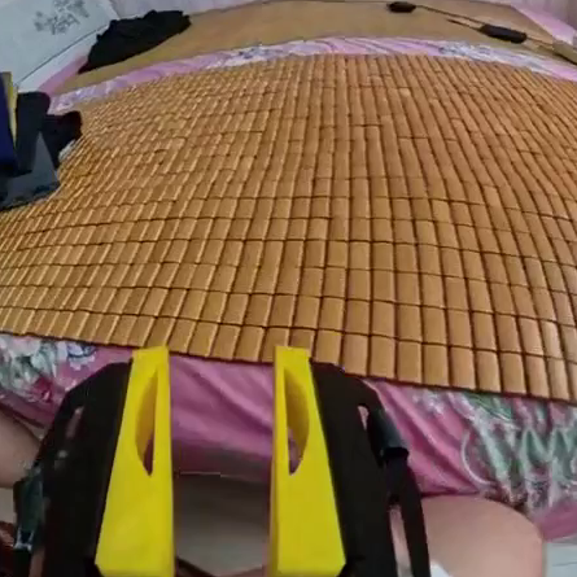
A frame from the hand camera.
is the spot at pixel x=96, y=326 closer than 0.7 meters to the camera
Yes
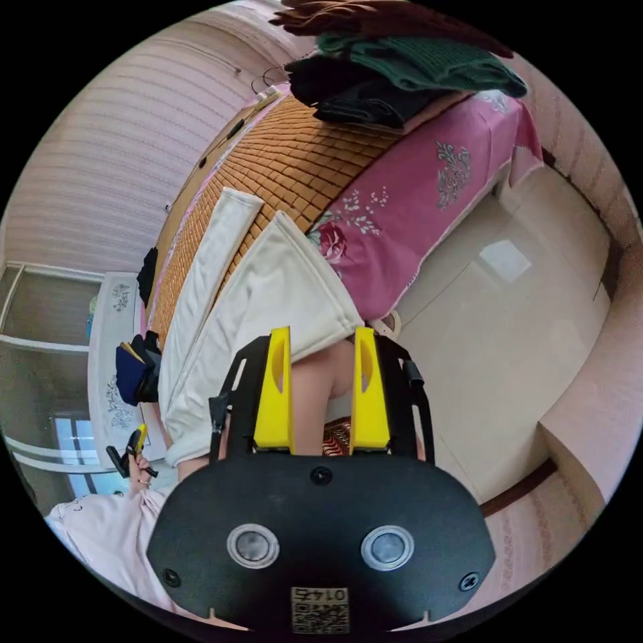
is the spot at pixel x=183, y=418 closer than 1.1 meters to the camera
Yes
